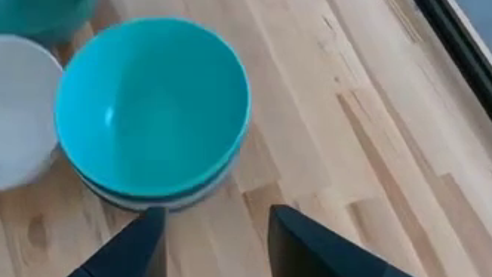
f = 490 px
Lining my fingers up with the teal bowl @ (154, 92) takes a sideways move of 3.0 centimeters to the left.
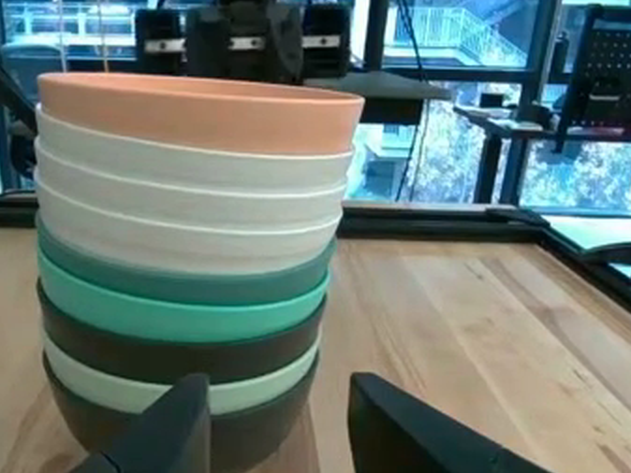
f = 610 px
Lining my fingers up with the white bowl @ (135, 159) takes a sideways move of 4.5 centimeters to the left.
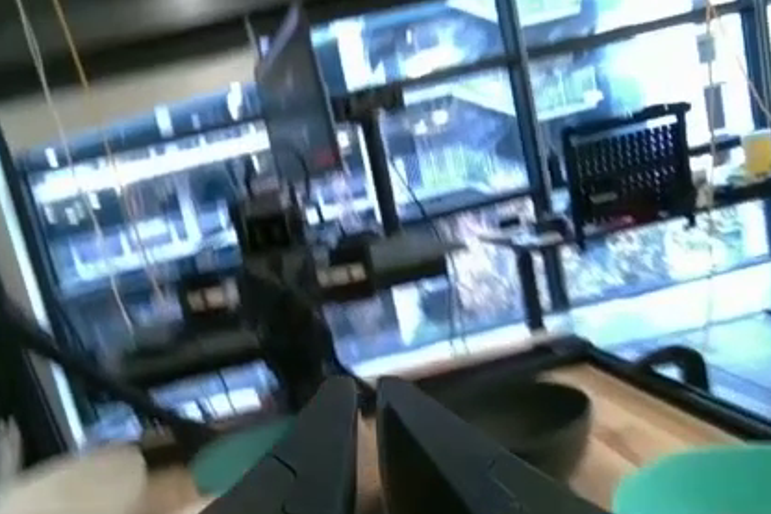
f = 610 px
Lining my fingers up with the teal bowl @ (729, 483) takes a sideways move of 25.4 centimeters to the right.
